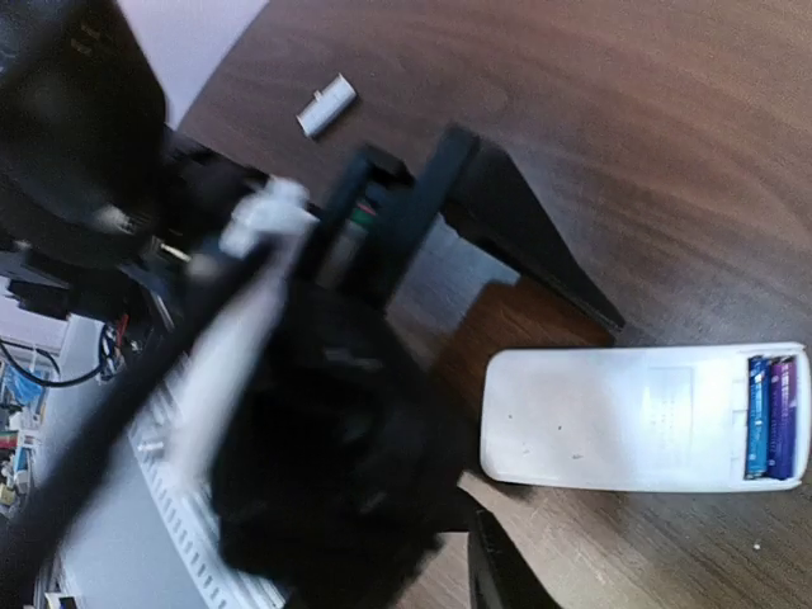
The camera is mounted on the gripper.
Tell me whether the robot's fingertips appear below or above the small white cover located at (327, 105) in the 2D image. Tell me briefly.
The robot's fingertips appear below the small white cover located at (327, 105) in the 2D image.
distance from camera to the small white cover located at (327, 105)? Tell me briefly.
296 millimeters or so.
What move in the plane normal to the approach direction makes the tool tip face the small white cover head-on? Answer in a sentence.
Translate 66 millimeters left and 103 millimeters up.
